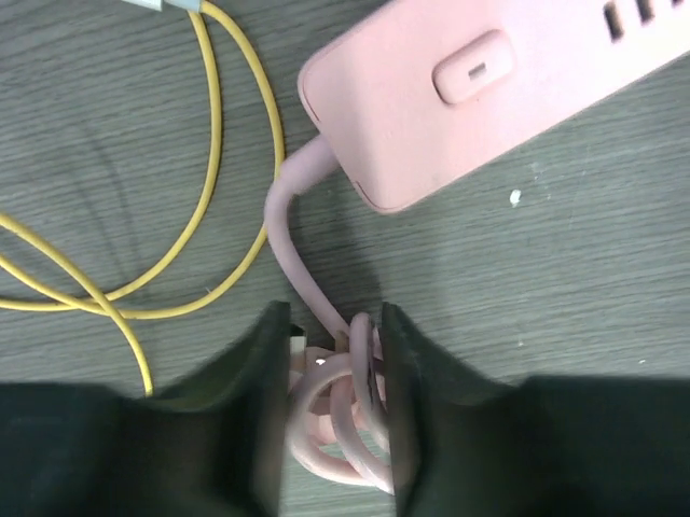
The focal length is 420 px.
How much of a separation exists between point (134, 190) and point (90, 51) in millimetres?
42

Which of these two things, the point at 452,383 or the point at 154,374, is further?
the point at 154,374

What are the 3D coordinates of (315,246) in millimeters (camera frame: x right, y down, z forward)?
(-11, -5, 149)

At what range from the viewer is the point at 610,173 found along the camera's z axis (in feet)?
0.444

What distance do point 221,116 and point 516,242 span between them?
0.348ft

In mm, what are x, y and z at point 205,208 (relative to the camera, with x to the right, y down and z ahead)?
(-47, -18, 142)

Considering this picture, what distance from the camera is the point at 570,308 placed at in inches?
6.31

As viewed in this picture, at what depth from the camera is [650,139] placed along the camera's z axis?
0.130 metres

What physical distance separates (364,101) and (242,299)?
0.305 ft

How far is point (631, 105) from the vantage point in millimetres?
125

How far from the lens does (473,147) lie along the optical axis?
0.327 feet

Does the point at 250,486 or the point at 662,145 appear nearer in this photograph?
the point at 250,486

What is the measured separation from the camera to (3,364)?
17.8cm

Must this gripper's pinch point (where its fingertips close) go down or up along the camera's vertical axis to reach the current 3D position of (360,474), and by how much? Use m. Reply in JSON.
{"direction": "down", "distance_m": 0.053}

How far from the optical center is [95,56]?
12.1cm

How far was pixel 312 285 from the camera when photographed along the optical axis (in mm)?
145

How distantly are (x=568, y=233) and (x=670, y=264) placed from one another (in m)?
0.041

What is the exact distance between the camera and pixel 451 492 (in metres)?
0.064

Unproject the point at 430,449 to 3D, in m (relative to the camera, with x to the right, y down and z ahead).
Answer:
(0.013, 0.029, 0.066)

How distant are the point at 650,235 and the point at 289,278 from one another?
0.412ft

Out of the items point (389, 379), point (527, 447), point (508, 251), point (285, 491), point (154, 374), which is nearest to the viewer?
point (527, 447)

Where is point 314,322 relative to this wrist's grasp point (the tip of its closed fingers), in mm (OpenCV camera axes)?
(-9, 6, 15)

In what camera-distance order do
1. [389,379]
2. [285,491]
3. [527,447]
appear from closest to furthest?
1. [527,447]
2. [389,379]
3. [285,491]

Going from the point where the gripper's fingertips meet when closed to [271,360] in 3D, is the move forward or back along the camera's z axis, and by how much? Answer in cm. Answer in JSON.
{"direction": "back", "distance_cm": 4.7}

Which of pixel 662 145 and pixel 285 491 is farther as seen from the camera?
pixel 285 491

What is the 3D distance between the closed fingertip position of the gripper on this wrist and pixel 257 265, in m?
0.033
